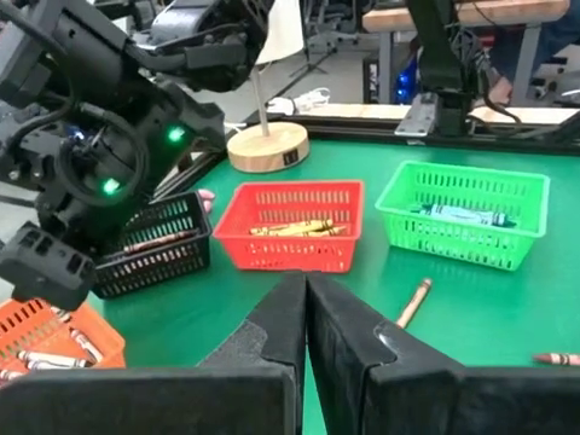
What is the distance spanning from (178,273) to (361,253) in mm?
206

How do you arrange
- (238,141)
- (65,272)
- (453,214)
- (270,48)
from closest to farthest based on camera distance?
(65,272)
(453,214)
(270,48)
(238,141)

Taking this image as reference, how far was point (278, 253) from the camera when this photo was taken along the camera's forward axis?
407 mm

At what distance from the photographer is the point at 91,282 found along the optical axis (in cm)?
23.5

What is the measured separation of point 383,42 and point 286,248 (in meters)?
1.53

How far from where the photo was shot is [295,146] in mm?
618

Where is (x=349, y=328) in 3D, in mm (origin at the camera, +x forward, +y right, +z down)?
(72, 11, 20)

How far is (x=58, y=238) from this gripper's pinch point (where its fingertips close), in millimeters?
189

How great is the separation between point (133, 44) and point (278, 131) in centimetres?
44.6

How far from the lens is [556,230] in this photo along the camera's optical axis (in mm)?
426

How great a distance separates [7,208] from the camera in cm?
234.4

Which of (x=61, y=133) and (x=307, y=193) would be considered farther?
(x=307, y=193)

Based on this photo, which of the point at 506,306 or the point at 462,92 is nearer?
the point at 506,306

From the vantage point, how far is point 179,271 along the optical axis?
1.417 ft

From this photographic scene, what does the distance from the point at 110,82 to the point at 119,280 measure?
0.24 metres

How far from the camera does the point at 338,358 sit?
0.241 feet

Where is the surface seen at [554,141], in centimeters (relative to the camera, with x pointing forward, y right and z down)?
(55.3, 35.9, -10.3)

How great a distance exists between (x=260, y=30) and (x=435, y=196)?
29.7cm

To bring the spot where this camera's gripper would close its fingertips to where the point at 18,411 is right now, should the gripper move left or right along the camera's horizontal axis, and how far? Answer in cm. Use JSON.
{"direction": "left", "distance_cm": 2.9}

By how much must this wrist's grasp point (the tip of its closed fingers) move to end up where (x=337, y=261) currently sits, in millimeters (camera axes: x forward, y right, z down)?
(292, 44, 25)

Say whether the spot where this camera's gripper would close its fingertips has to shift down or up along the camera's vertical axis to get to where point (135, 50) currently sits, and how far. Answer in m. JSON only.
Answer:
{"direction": "up", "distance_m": 0.123}

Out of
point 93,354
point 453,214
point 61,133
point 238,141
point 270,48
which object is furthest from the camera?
point 238,141

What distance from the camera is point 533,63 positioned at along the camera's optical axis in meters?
1.53

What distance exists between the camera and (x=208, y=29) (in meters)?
0.26

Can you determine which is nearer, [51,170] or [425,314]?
[51,170]

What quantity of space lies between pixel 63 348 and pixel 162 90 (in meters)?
0.27

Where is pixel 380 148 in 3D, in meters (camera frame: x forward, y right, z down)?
(0.645, 0.145, -0.112)
